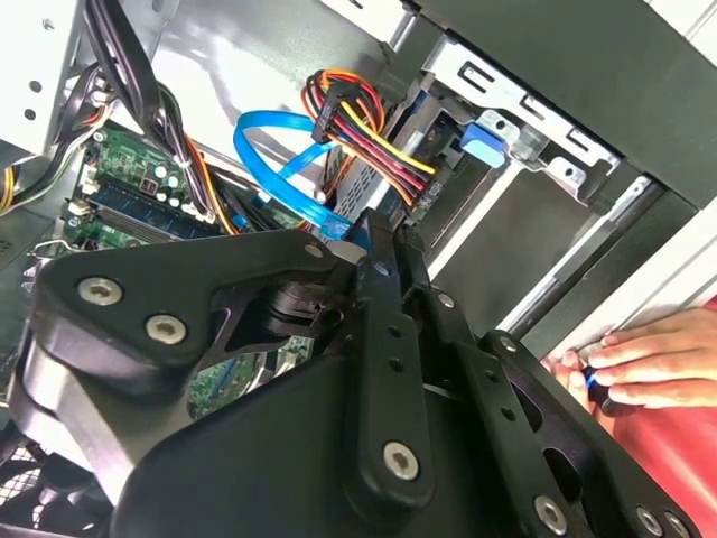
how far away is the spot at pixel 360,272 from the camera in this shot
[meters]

0.117 m

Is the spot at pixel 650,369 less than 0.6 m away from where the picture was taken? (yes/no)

Yes

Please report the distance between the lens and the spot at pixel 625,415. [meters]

0.436 m

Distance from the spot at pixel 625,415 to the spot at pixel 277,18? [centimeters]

46.7 cm

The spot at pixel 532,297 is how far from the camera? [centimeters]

19.6 cm

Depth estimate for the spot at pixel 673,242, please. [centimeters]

39.1 cm

